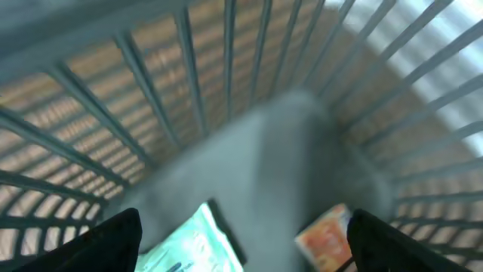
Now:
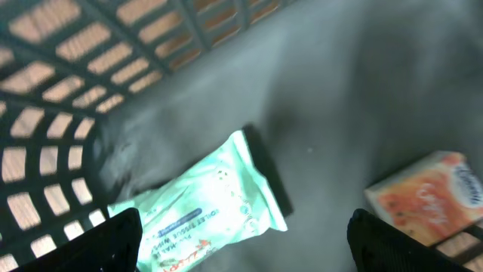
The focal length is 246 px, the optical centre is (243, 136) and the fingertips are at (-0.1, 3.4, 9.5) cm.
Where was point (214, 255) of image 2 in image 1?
out of view
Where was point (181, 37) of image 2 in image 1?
[164, 143]
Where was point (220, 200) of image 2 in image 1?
[194, 254]
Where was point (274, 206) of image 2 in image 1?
[232, 256]
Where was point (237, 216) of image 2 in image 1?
[206, 265]
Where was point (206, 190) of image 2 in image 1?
[184, 247]
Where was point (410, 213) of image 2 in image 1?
[321, 247]
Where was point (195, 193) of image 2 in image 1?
[175, 251]
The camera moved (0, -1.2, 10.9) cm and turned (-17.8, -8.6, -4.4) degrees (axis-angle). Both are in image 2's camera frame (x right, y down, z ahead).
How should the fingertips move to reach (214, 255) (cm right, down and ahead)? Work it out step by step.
Same point in image 1: out of view, so can't triangulate
Depth by eye ≈ 21.6 cm
Right of the camera = (x − centre x) × depth ÷ focal length = (214 − 243) × 21.6 ÷ 246 = -2.5 cm
Down from the camera = (y − centre y) × depth ÷ focal length = (255 − 136) × 21.6 ÷ 246 = 10.4 cm
Offset = (right, down, depth) − fingertips = (-2.5, 10.4, 21.6) − (-0.1, 3.4, 9.5) = (-2.4, 7.0, 12.1) cm
Would the fingertips close on that exact spot? no
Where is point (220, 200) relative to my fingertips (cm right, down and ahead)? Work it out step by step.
Same point in image 1: (194, 254)
Lens distortion: small
With the camera's turn undone = (194, 254) rotated by (17.8, 8.6, 4.4) degrees = (229, 166)
Parallax in y = 166 − 200 = -34 px
Pixels from centre = 166 − 136 = 30 px
Depth = (focal length × move down − pixels from centre × move ahead) ÷ parallax = (246 × (-1.2) − 30 × 10.9) ÷ (-34) = (-295.2 − 327) ÷ (-34) = -622.2 ÷ (-34) = 18.3 cm
Right of the camera = (x − centre x) × depth ÷ focal length = (220 − 243) × 18.3 ÷ 246 = -1.7 cm
Down from the camera = (y − centre y) × depth ÷ focal length = (200 − 136) × 18.3 ÷ 246 = 4.8 cm
Offset = (right, down, depth) − fingertips = (-1.7, 4.8, 18.3) − (-0.1, 3.4, 9.5) = (-1.6, 1.4, 8.8) cm
Would the fingertips close on that exact spot? no
